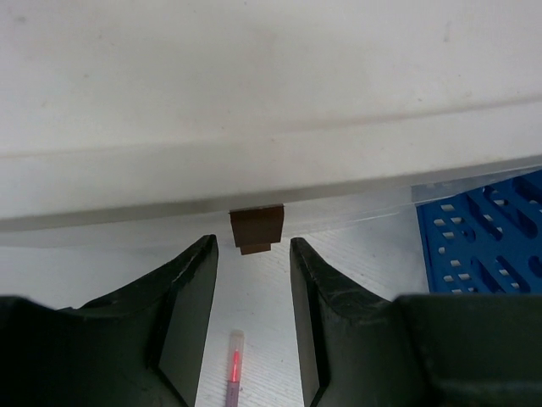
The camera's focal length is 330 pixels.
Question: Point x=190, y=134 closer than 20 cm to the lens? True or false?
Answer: True

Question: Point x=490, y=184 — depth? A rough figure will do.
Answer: 24 cm or so.

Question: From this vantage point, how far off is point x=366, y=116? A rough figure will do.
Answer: It's roughly 11 cm from the lens.

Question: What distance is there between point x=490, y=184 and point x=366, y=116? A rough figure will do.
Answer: Close to 19 cm.

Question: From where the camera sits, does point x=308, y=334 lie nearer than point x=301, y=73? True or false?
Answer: True

